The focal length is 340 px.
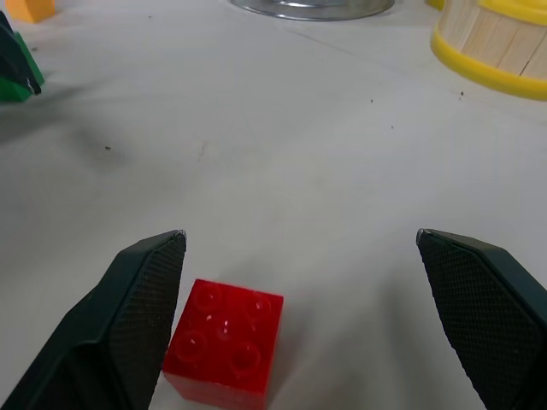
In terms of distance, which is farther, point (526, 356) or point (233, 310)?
point (233, 310)

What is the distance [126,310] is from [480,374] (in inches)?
2.91

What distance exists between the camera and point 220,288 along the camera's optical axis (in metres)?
0.11

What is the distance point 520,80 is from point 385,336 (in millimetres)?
254

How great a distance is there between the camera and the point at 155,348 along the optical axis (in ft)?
0.24

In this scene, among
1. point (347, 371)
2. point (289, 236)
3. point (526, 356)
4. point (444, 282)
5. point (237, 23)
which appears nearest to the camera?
point (526, 356)

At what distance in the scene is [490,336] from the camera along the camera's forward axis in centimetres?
6.9

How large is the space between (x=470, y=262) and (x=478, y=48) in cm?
27.3

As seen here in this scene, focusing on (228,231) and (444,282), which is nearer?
(444,282)

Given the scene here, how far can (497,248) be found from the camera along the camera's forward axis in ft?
0.25

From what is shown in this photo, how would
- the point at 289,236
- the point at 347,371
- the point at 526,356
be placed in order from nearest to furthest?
the point at 526,356 → the point at 347,371 → the point at 289,236

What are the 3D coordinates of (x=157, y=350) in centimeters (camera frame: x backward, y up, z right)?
(-7.4, -3.2, -2.5)

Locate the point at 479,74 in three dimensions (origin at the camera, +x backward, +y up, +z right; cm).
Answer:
(-27.7, 10.7, 17.4)

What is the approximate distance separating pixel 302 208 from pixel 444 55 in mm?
227

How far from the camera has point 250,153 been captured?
0.21 m

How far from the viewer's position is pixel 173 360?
0.09 meters

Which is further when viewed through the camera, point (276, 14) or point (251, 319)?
point (276, 14)

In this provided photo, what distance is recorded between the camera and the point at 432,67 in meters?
0.30

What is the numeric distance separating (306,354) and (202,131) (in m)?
0.15

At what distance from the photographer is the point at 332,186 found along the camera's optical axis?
18.9 centimetres

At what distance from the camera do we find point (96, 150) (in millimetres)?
208

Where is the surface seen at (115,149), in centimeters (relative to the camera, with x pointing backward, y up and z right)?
(-20.9, 3.4, -9.5)

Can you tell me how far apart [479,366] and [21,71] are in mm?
187
